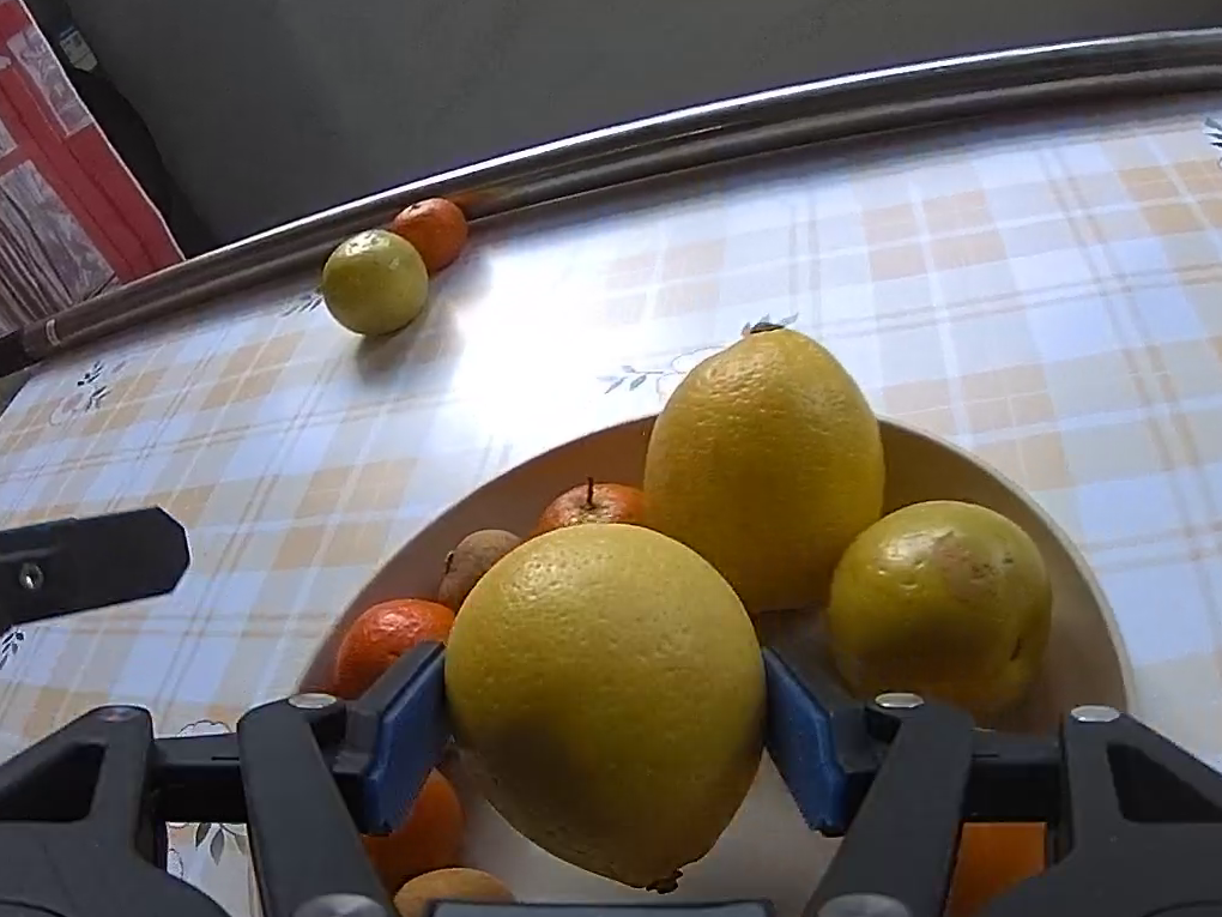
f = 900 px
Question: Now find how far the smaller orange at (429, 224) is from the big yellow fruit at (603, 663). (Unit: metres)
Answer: approximately 0.333 m

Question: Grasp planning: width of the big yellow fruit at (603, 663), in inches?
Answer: approximately 1.8 in

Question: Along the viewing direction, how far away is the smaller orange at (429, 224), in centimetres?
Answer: approximately 40.8 cm

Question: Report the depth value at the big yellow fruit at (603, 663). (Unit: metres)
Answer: approximately 0.112 m

